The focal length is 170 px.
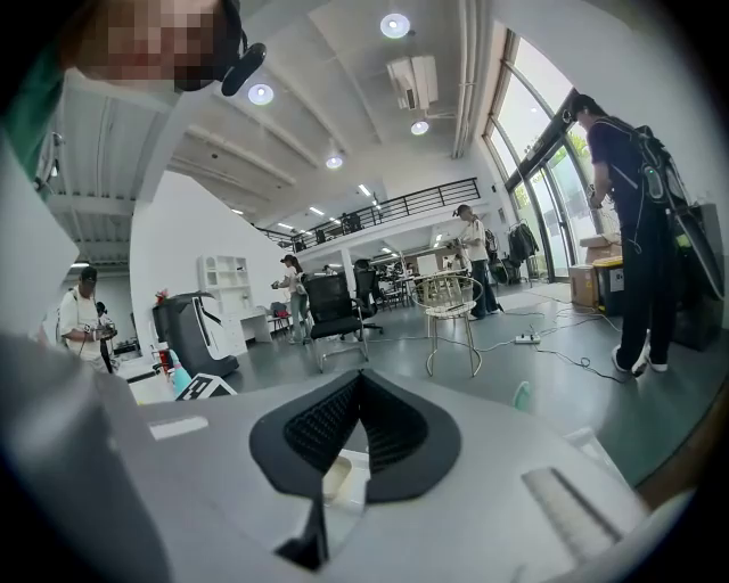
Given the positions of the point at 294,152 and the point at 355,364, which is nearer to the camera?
the point at 355,364

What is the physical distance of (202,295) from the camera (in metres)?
1.527

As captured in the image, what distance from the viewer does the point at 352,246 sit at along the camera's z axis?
19.640ft

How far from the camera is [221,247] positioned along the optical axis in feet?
9.180

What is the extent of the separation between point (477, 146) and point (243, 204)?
8959 mm

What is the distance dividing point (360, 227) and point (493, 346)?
585.8 cm

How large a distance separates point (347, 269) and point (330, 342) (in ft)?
12.878

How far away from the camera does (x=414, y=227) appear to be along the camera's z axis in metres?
5.089

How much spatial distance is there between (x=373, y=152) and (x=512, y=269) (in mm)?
5904

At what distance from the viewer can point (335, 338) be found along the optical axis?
2700 millimetres

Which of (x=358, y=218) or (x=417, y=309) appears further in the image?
(x=358, y=218)

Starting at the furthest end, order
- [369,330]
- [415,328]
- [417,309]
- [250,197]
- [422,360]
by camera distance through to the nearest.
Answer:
1. [250,197]
2. [417,309]
3. [369,330]
4. [415,328]
5. [422,360]

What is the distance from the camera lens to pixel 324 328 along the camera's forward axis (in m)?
1.606

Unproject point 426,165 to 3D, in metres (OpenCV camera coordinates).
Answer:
(2.221, -4.023, 4.876)

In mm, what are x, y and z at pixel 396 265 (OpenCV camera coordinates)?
(1217, -656, 5617)

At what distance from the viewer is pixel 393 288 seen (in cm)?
452.0

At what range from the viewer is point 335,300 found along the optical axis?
1926 mm

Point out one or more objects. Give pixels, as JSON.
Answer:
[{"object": "dish", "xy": [330, 478]}]
